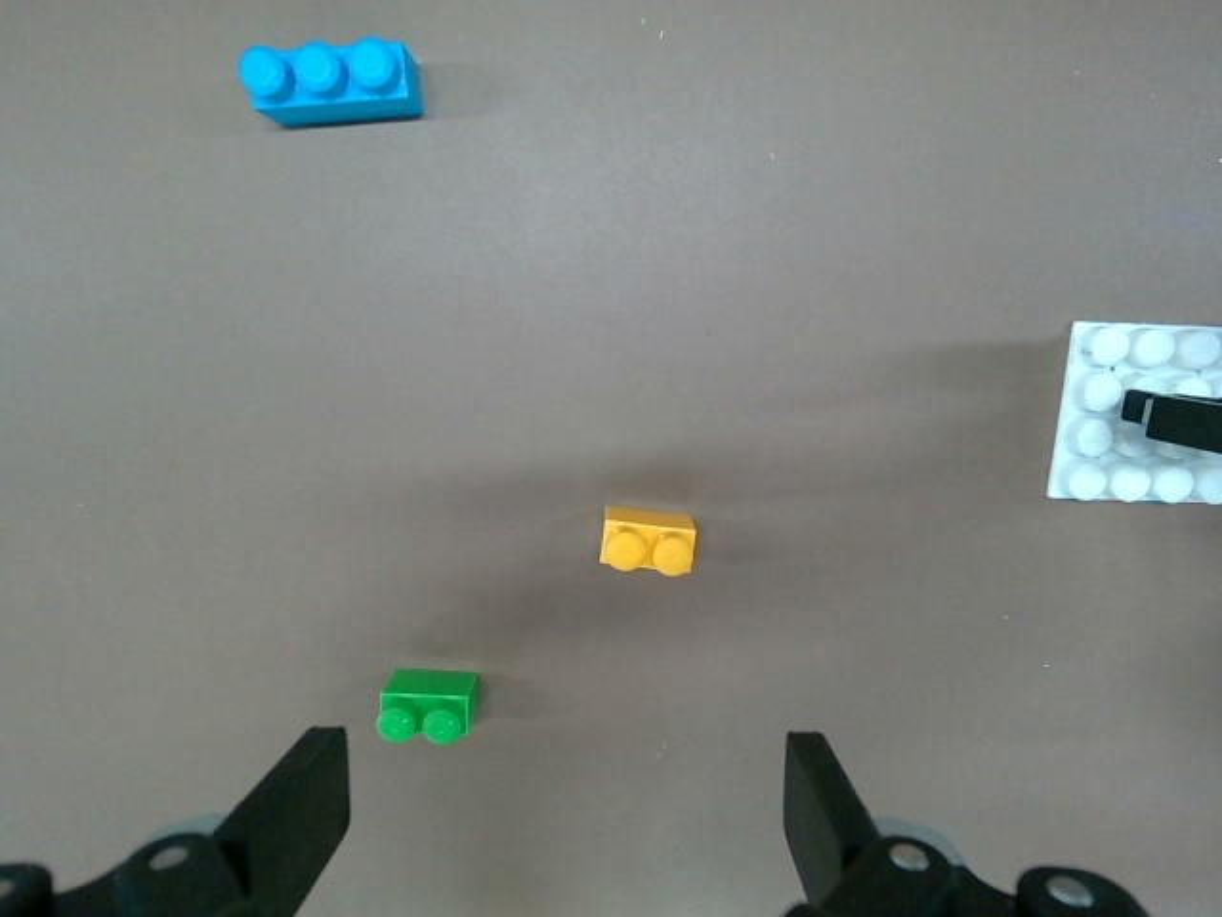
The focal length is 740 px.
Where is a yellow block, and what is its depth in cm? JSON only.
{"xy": [642, 539], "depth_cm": 49.2}
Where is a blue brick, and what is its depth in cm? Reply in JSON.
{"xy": [367, 81], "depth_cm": 43.1}
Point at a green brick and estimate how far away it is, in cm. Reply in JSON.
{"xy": [426, 702], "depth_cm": 51.8}
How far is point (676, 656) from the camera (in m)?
0.557
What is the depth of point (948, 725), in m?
0.575
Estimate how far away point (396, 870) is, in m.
0.588
